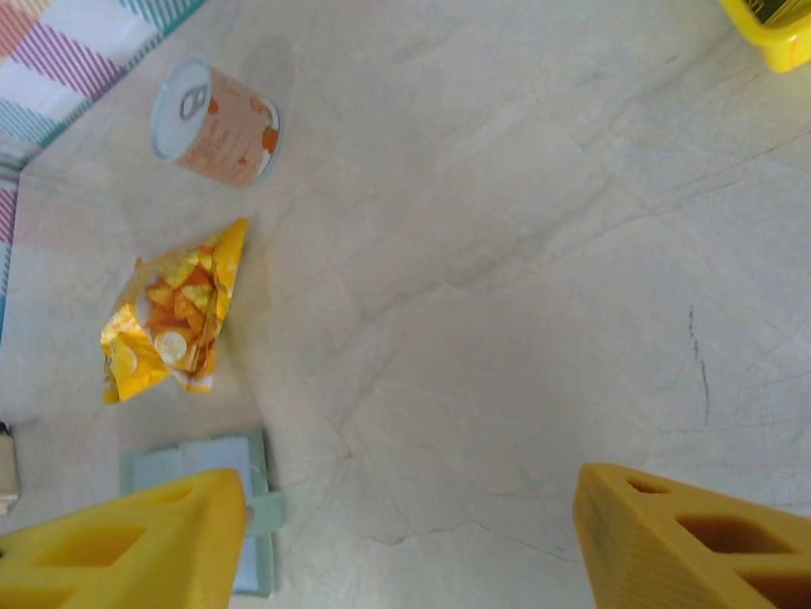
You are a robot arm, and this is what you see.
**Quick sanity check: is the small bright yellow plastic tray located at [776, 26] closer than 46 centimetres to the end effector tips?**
yes

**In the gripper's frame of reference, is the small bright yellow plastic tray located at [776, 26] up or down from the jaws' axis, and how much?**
up 8.3 centimetres

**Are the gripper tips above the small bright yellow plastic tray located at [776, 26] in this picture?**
no

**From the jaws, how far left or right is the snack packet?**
left 15.6 centimetres

